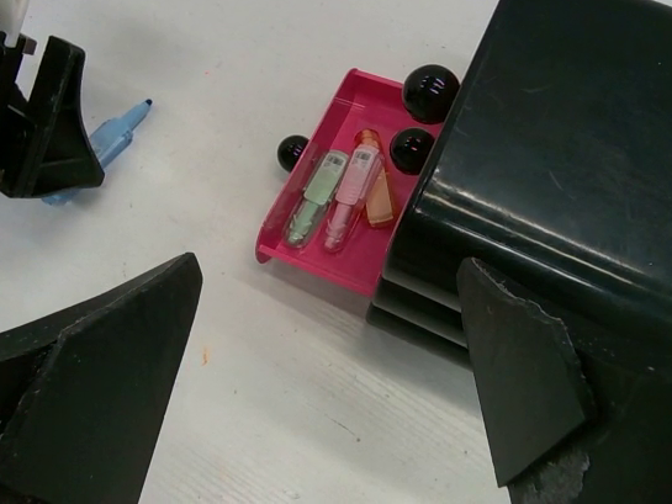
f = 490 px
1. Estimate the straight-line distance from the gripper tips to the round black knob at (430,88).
The fingertips are 129 millimeters from the round black knob at (430,88).
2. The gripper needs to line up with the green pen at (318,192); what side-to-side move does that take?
Looks like 17 millimeters left.
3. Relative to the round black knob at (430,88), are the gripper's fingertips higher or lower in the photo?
In the photo, the gripper's fingertips appear lower than the round black knob at (430,88).
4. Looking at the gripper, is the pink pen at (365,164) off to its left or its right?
Right, no doubt.
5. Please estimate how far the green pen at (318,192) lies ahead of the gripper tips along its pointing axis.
Still 162 millimeters.
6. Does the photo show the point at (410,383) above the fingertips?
No.
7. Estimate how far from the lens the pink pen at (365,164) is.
Estimated at 359 millimeters.
